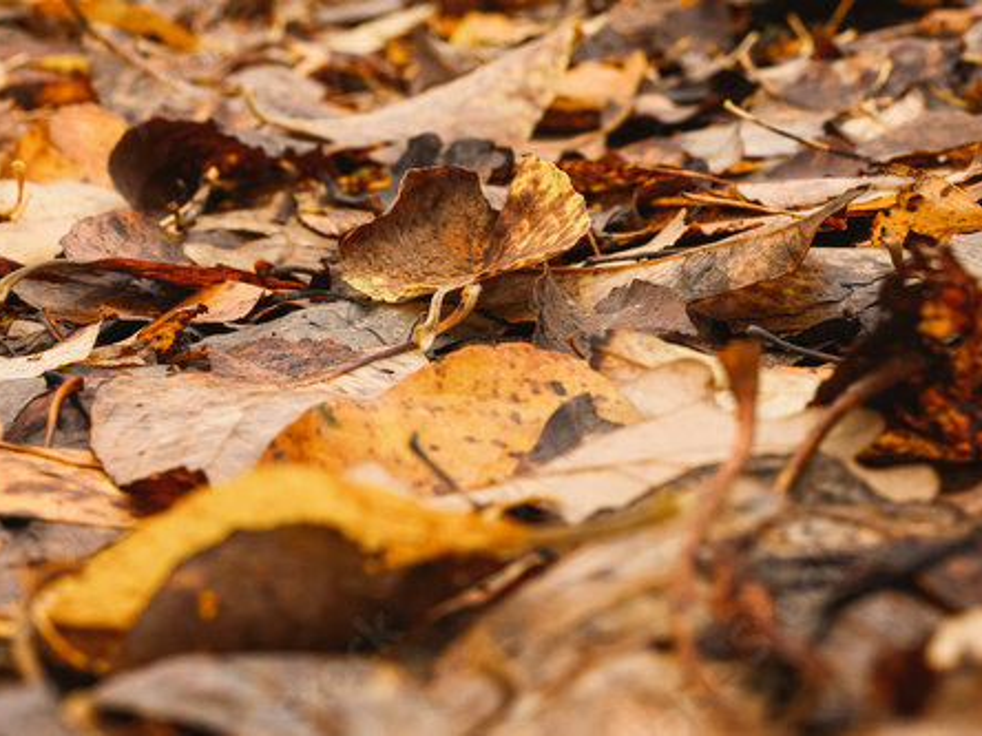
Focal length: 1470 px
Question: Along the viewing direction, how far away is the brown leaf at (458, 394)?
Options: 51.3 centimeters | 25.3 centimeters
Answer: 25.3 centimeters

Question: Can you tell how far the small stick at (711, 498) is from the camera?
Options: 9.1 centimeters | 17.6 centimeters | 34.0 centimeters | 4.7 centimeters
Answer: 17.6 centimeters

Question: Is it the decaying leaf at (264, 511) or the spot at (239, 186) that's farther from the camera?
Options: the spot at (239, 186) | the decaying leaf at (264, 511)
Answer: the spot at (239, 186)

